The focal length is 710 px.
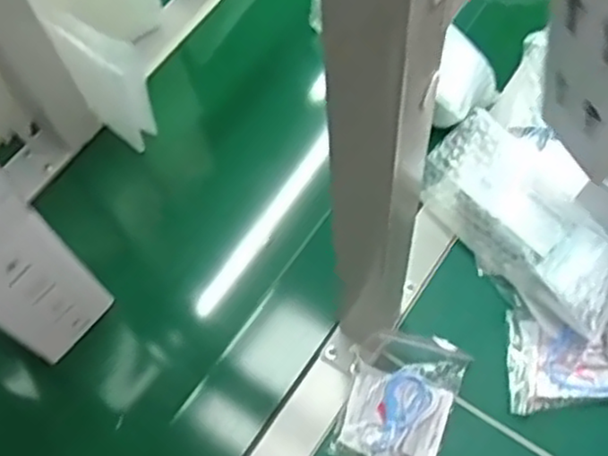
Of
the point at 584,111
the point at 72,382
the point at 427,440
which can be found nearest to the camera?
the point at 584,111

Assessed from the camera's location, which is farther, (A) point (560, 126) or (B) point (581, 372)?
(B) point (581, 372)

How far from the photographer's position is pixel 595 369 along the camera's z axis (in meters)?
0.558

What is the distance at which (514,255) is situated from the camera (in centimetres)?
57.8

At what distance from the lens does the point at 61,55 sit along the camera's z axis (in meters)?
0.611

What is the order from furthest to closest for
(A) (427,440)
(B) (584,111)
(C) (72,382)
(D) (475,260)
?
1. (C) (72,382)
2. (D) (475,260)
3. (A) (427,440)
4. (B) (584,111)

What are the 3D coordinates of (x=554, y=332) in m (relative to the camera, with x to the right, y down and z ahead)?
(0.206, 0.086, 0.572)

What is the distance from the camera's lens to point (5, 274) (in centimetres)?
49.2

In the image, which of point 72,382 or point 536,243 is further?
point 72,382

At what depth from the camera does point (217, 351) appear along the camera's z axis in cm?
104.0

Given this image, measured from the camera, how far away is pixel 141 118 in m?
0.666

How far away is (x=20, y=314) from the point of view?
519 millimetres

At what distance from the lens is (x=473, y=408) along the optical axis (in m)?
0.560

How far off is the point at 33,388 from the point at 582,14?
598mm

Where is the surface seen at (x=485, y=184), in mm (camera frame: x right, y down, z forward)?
(152, -36, 590)

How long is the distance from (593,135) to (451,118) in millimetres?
180

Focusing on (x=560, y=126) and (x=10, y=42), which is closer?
(x=560, y=126)

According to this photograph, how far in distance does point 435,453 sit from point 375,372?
0.079 meters

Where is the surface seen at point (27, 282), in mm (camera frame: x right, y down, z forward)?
(-192, 38, 507)

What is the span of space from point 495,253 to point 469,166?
7.6 centimetres

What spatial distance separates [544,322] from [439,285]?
0.303 feet

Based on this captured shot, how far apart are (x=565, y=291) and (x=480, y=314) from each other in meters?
0.080

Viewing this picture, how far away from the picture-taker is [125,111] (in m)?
0.648
